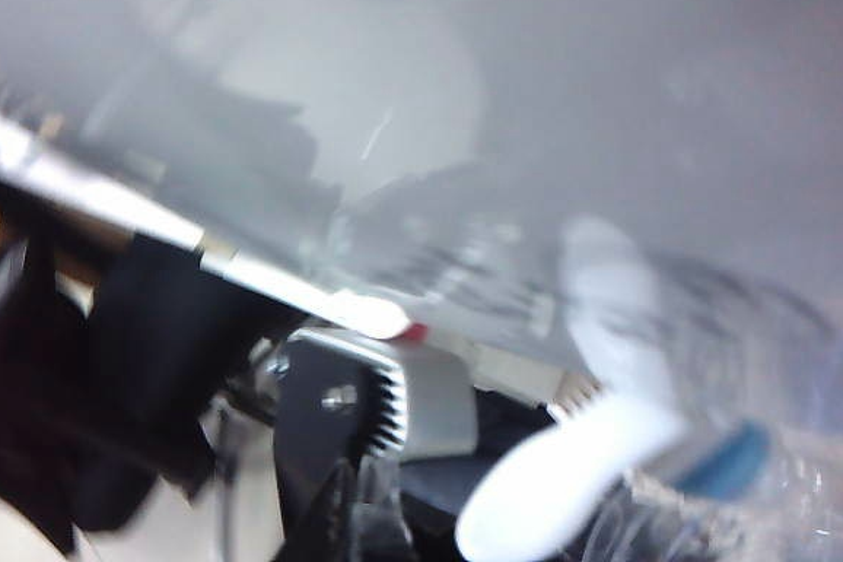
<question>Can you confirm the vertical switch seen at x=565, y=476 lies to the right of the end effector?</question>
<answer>yes</answer>
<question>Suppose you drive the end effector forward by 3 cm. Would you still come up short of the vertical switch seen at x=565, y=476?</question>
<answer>no</answer>
